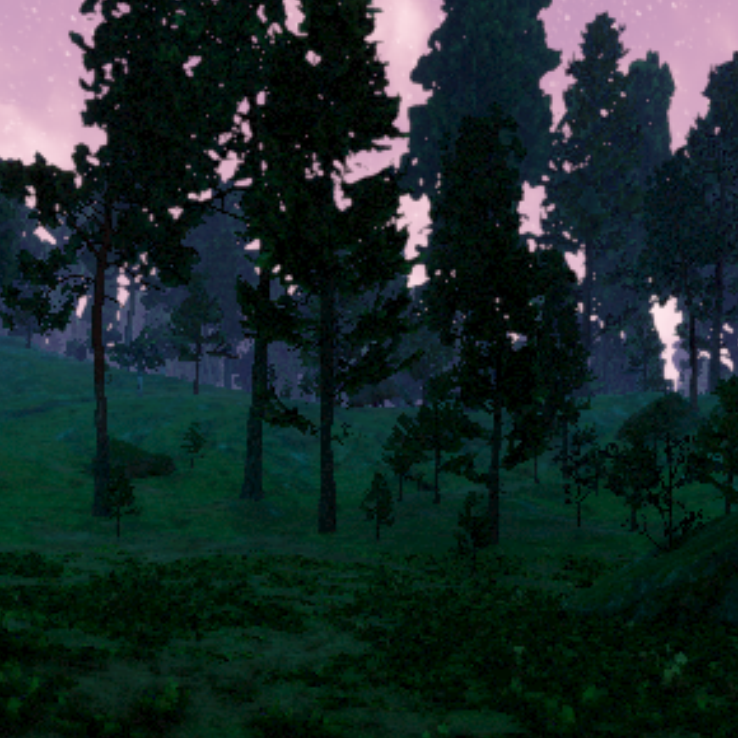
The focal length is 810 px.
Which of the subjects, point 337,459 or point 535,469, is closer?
point 535,469

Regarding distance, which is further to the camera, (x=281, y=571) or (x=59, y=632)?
(x=281, y=571)

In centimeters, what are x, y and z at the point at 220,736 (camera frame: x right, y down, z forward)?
(-202, 499, 1037)

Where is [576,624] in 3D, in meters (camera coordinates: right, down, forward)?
(5.45, 6.77, 20.61)

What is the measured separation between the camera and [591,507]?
2145 inches

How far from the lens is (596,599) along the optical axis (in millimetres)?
22600

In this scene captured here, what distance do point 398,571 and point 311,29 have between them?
96.9 ft

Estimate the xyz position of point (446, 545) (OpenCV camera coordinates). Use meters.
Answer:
(3.92, 9.07, 40.21)

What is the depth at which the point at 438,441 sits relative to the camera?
5483 cm

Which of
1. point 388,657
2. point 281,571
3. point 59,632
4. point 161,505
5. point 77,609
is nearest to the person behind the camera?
point 59,632

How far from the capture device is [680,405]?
71984mm

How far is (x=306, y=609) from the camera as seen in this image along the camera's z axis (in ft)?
75.4

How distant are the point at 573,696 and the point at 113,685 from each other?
771 cm

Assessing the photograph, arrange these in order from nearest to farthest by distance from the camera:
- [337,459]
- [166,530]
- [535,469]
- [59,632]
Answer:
[59,632], [166,530], [535,469], [337,459]

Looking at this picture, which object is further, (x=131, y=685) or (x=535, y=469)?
(x=535, y=469)

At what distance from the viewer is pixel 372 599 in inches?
1065

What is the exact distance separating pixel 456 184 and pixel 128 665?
1587 inches

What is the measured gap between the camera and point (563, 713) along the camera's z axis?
11206 mm

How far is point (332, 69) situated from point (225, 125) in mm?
9765

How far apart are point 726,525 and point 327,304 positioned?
27276 mm

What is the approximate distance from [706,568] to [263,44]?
132 feet

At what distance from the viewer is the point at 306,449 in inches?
2921

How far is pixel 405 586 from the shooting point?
30.8m
